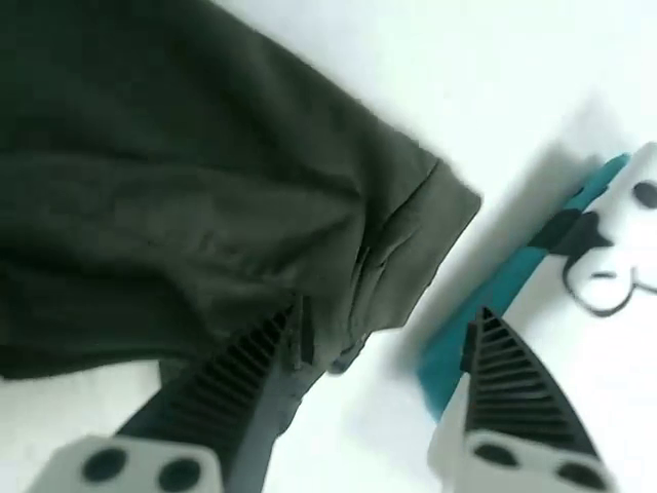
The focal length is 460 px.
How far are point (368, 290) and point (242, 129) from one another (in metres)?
0.074

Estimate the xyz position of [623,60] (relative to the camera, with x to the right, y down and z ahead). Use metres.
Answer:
(0.124, -0.074, 0.192)

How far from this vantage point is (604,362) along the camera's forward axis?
0.172 metres

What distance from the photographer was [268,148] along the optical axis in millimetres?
161

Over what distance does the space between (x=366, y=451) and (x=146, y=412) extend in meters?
0.153

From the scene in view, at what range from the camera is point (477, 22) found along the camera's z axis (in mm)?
181

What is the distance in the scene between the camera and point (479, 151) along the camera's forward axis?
0.631 ft

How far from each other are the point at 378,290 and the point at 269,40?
10.1cm

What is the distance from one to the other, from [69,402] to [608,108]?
254 millimetres

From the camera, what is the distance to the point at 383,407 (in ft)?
0.691

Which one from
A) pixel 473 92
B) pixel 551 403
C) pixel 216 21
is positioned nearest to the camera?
pixel 551 403

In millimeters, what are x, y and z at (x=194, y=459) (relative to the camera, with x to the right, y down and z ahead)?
(-20, 34, 73)

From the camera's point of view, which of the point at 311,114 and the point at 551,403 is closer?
the point at 551,403

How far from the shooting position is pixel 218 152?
0.516 feet

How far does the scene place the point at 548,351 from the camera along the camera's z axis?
169 mm

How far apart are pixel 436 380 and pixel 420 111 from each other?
11.0 cm

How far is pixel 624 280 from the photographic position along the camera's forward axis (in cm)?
16.9

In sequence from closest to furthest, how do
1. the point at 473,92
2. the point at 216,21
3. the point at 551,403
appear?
the point at 551,403 → the point at 216,21 → the point at 473,92

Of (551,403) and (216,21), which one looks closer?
(551,403)

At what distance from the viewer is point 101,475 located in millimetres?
72

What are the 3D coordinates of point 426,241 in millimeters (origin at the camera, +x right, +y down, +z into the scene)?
(41, 1, 182)

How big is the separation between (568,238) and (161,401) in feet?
0.511
